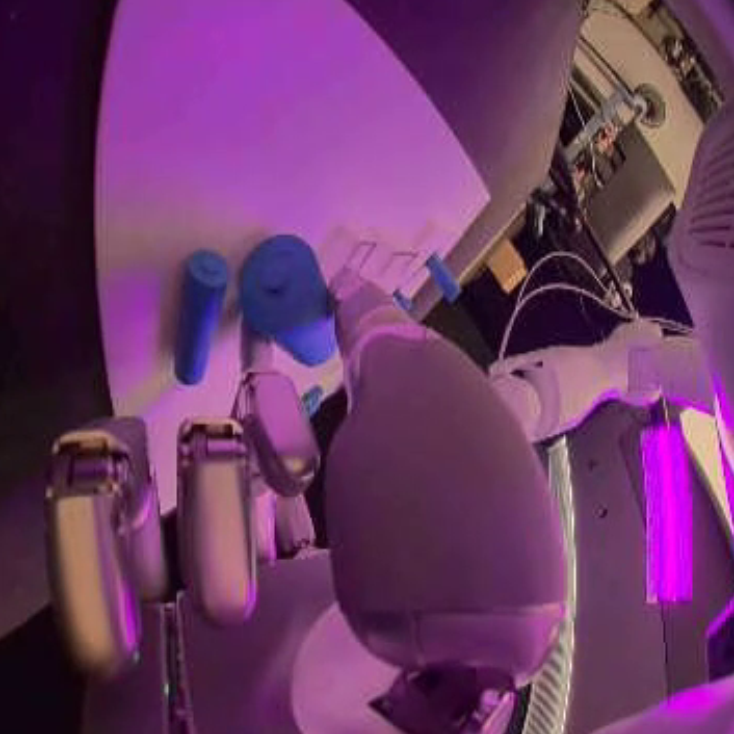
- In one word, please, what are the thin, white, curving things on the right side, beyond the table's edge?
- Cables
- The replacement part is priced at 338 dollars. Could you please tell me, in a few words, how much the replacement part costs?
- 338 dollars
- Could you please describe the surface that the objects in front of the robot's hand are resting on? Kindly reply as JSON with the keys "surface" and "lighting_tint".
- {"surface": "pale, smooth tabletop", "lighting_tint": "purple"}
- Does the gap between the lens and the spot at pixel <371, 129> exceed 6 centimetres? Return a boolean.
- True
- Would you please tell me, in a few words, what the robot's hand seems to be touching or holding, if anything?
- Apparently a blue object
